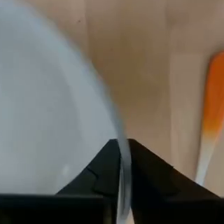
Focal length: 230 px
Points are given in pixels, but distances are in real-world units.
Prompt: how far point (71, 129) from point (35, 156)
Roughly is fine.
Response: Approx. 0.03m

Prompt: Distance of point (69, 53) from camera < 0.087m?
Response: No

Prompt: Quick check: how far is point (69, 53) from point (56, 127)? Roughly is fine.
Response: Approx. 0.05m

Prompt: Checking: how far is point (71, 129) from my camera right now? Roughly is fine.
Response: Approx. 0.14m

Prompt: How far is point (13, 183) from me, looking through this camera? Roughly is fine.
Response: Approx. 0.15m

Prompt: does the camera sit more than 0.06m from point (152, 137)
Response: Yes

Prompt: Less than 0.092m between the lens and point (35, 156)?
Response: No

